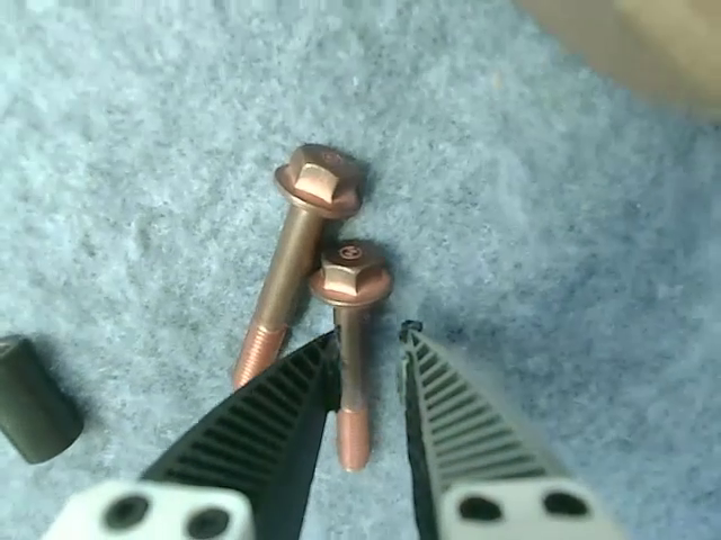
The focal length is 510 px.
Report the point-to-point distance between the short bolt at pixel (352, 365) and the spot at (343, 512).
68 mm
which is deeper the spot at (343, 512) or the short bolt at pixel (352, 365)
The spot at (343, 512)
Which is closest to the camera between the spot at (81, 361) and the long bolt at pixel (295, 271)?
The long bolt at pixel (295, 271)
Estimate, in the real 3D scene, the distance from the long bolt at pixel (295, 271) to the spare sleeve at pixel (34, 398).
86 mm
Let me know the depth of the spare sleeve at pixel (34, 398).
143 mm
For this photo, is the spot at (700, 474) or the spot at (337, 332) closer to the camera?
The spot at (337, 332)
What's the camera depth reading for the spot at (677, 209)?
122 mm
